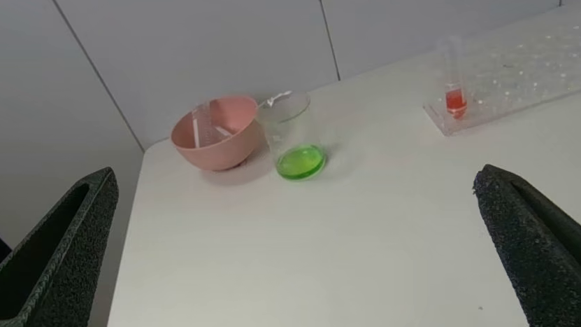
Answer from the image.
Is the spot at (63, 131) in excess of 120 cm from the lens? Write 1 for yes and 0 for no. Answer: 0
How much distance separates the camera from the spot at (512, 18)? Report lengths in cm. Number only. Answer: 83.5
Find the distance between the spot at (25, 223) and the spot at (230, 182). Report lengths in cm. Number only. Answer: 58.0
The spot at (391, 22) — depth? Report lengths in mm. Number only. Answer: 806
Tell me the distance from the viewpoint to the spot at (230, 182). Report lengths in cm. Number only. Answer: 68.8
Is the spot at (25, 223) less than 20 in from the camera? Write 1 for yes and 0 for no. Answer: 0
